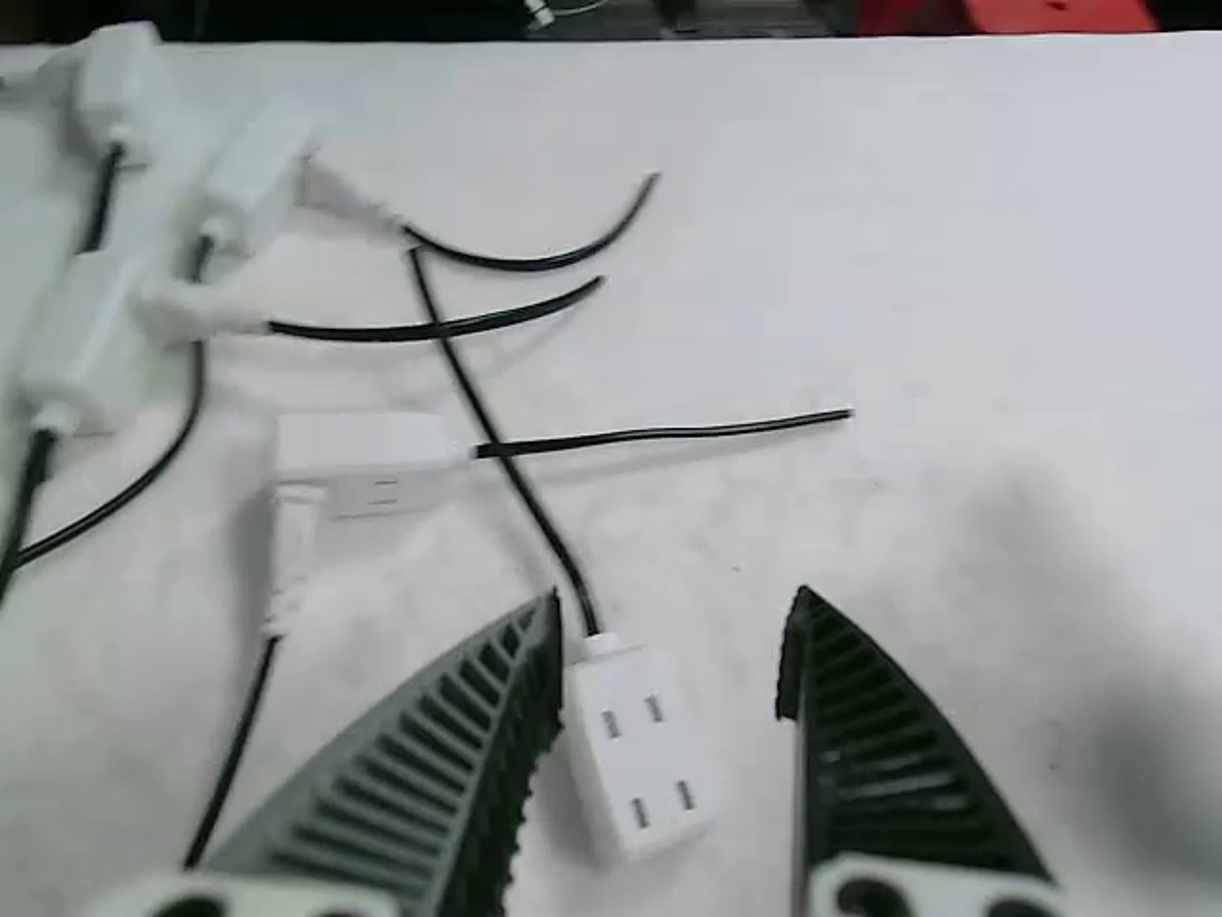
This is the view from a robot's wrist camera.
**Question:** What is the maximum extent of the plug near [646, 791]?
**Answer:** 53 millimeters

**Question:** Can you tell whether the plug near [646, 791] is broader than 60 millimeters?
**Answer:** No

